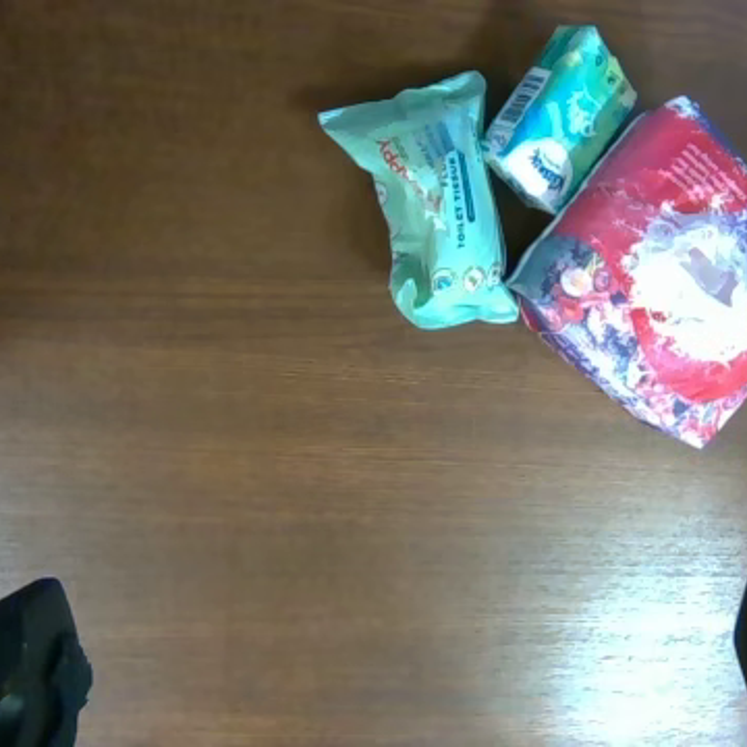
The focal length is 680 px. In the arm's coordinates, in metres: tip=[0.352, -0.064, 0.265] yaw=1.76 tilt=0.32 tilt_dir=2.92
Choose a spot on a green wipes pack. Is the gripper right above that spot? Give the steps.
Green wipes pack: at (405, 135)
Spot straight below the gripper: (340, 356)
Error right in the picture ≈ 0.030 m
Error up in the picture ≈ 0.108 m
Picture right, in the arm's axes = (cos(yaw), sin(yaw)) = (cos(1.76), sin(1.76)) = (-0.188, 0.982)
Picture up, in the arm's axes = (-sin(yaw), cos(yaw)) = (-0.982, -0.188)
Move = error right · picture right + error up · picture up = 0.030 · (-0.188, 0.982) + 0.108 · (-0.982, -0.188) = (-0.112, 0.009) m
Target = tip + move = (0.352, -0.064) + (-0.112, 0.009) = (0.240, -0.055) m
Length of the move = √((-0.112)² + 0.009²) = 0.112 m
Lined up (within 0.02 m)? 0.112 ≥ 0.02, so no
